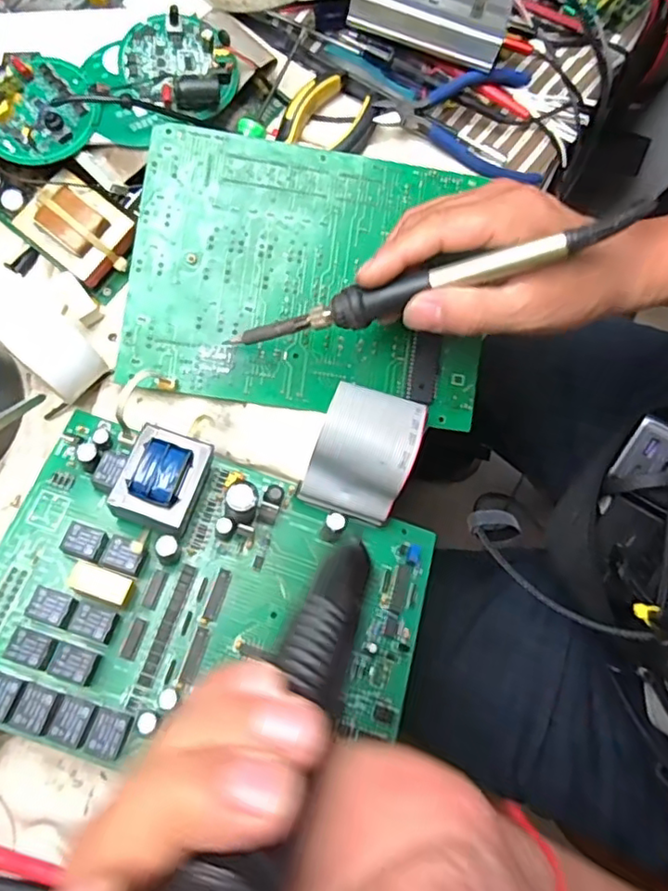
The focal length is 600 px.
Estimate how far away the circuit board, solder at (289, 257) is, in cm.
36.7
